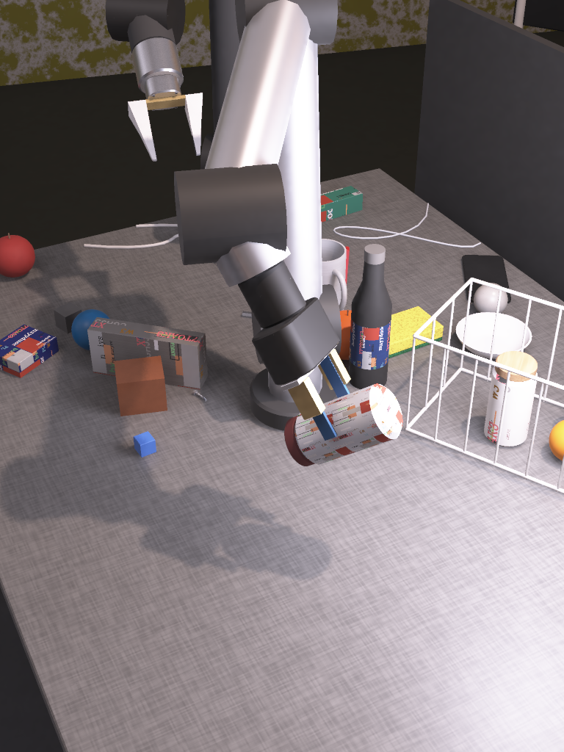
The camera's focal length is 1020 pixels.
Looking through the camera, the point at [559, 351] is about 5 ft away.
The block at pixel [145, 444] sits 5 ft from the camera.
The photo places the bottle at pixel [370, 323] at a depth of 5 ft.
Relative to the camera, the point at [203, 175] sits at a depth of 4 ft.
